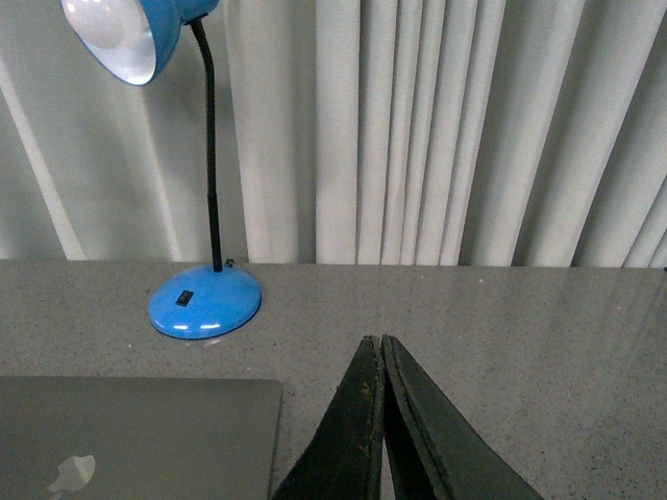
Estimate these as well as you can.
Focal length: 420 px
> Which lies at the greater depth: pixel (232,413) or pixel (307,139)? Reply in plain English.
Pixel (307,139), by depth.
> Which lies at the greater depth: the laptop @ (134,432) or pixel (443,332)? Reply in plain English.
Pixel (443,332), by depth.
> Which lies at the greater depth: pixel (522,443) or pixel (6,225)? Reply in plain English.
Pixel (6,225), by depth.
